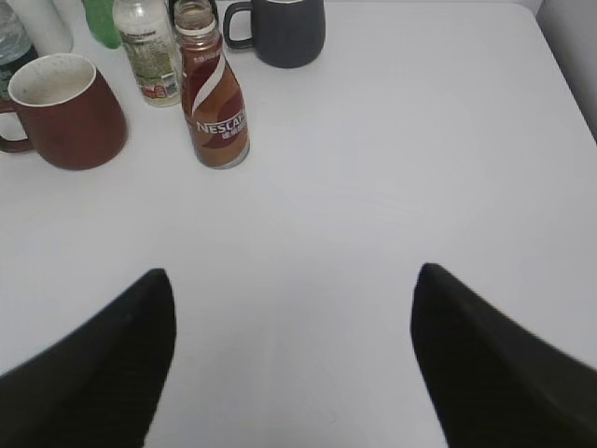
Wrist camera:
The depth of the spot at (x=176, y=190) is 44 cm.
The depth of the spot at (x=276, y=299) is 37 cm.
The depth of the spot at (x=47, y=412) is 6 cm.
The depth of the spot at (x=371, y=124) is 49 cm.
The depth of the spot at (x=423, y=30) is 59 cm.
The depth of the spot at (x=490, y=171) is 45 cm.
